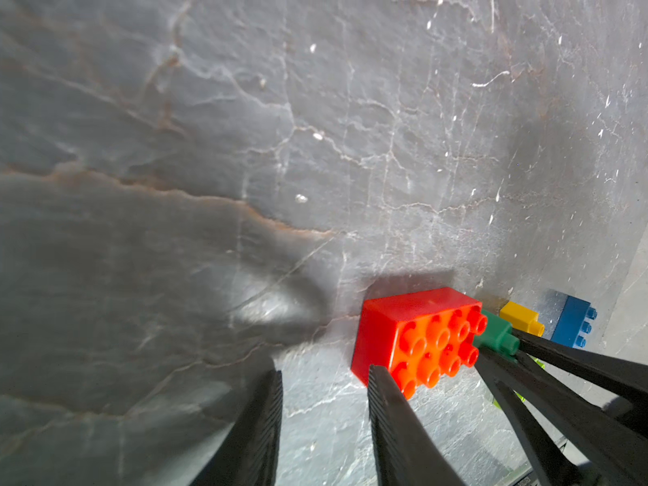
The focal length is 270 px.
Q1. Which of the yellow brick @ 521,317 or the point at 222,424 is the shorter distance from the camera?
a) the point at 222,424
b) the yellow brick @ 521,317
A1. a)

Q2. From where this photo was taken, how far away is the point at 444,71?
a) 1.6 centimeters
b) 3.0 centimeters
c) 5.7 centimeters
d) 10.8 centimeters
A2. d)

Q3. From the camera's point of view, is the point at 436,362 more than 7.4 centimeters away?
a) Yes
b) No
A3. a)

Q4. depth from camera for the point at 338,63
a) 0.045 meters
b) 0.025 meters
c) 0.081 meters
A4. c)

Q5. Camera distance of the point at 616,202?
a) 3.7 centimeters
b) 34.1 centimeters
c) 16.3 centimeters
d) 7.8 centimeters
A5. b)

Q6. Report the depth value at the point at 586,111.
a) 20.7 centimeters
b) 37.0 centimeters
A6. a)

